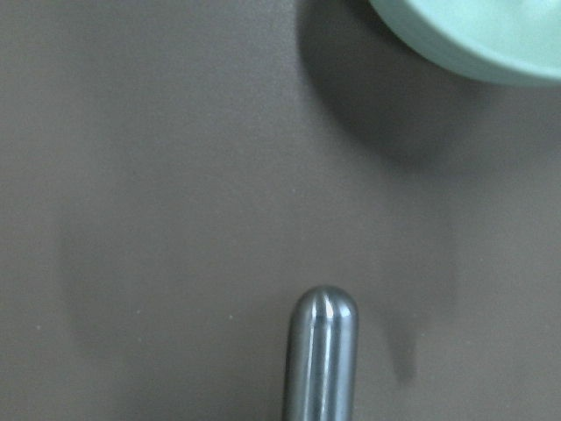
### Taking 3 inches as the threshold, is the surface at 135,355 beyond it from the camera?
yes

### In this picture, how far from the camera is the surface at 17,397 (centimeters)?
about 16.2 centimeters

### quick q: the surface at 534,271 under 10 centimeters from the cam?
no

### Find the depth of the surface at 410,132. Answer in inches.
about 6.6 inches

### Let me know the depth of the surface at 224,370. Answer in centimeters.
about 16.5 centimeters

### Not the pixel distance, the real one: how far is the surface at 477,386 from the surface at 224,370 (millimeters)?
about 105 millimeters

